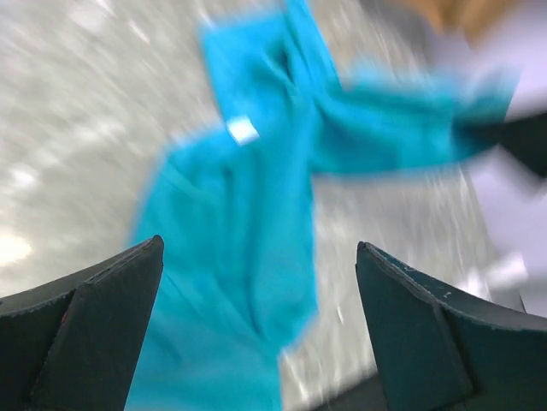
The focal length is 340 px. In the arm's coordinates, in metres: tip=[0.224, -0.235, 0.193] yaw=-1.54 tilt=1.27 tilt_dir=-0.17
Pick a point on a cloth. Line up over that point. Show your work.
Cloth: pixel (228, 203)
Spot straight below the gripper: (153, 282)
Gap right in the image: about 0.059 m
Gap up in the image: about 0.080 m
Image right, in the arm's axes = (cos(yaw), sin(yaw)) = (cos(-1.54), sin(-1.54)) = (0.031, -1.000)
Image up, in the arm's axes = (-sin(yaw), cos(yaw)) = (1.000, 0.031)
Move = gap right * image right + gap up * image up = 0.059 * (0.031, -1.000) + 0.080 * (1.000, 0.031) = (0.082, -0.057) m
Target = tip + move = (0.224, -0.235) + (0.082, -0.057) = (0.306, -0.292) m
Distance to move = sqrt(0.082^2 + (-0.057)^2) = 0.100 m
Lined up before the move (within 0.02 m)? 0.100 >= 0.02, so no
